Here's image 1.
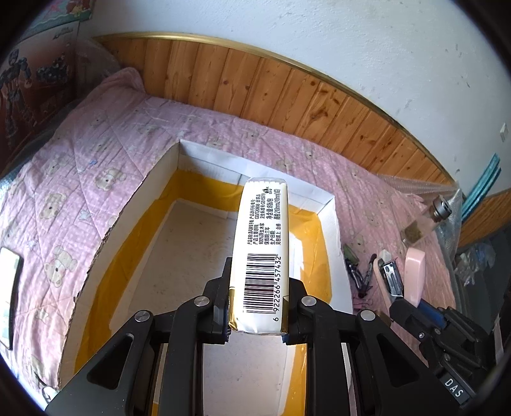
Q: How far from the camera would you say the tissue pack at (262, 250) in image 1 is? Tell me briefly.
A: 8.1 centimetres from the camera.
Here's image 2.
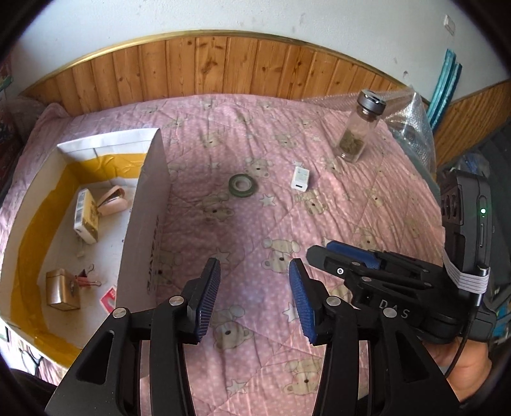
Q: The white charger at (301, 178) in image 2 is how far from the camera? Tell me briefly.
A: Maybe 35.6 centimetres.
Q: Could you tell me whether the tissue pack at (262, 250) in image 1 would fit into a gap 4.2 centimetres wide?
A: yes
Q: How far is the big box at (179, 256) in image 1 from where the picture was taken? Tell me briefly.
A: 25.5 centimetres.
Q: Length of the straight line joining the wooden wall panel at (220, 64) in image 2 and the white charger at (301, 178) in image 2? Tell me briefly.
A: Close to 44.2 centimetres.
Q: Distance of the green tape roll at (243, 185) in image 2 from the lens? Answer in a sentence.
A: The green tape roll at (243, 185) in image 2 sits about 35.0 centimetres away.
